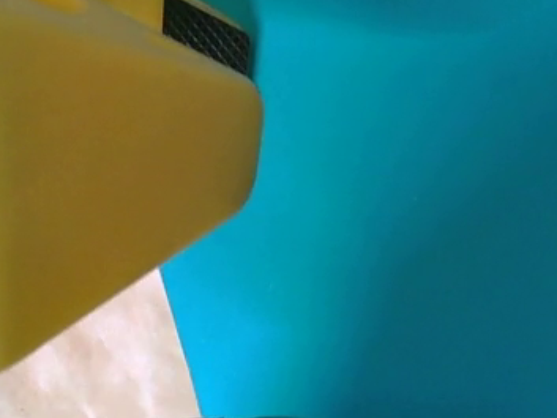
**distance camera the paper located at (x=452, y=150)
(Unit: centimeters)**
8.7

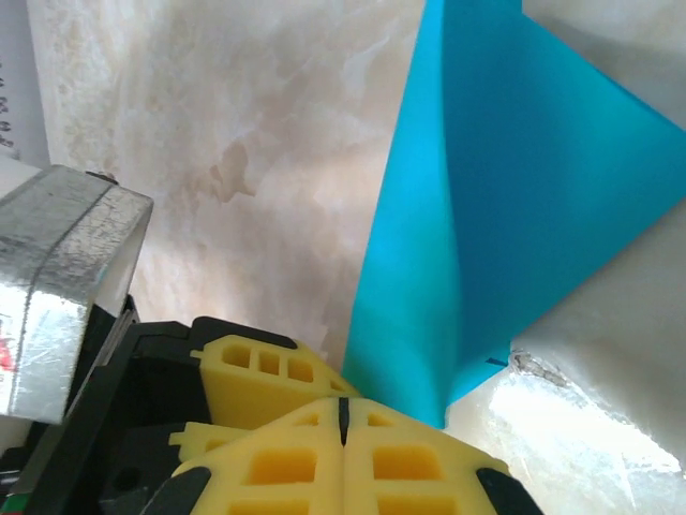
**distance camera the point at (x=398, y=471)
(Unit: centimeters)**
7.2

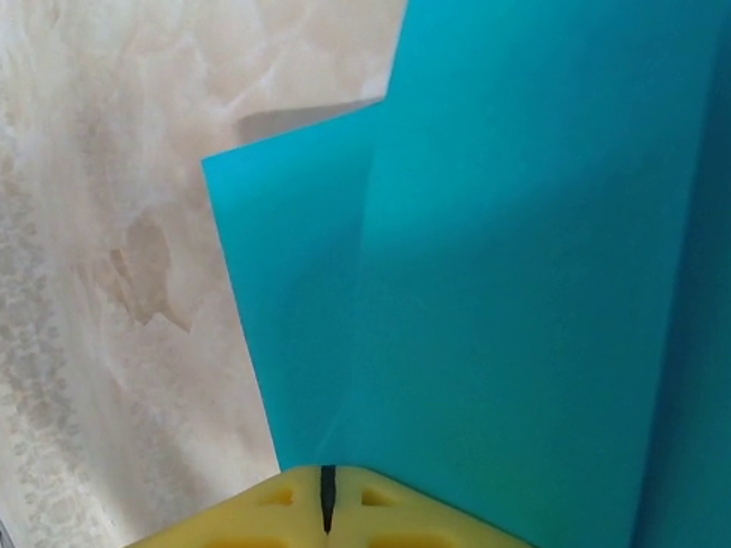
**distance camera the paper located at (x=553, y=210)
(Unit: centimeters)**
6.2

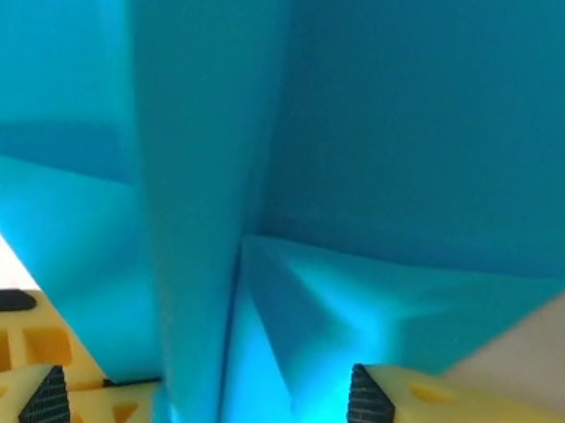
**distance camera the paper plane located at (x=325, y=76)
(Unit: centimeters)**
9.6

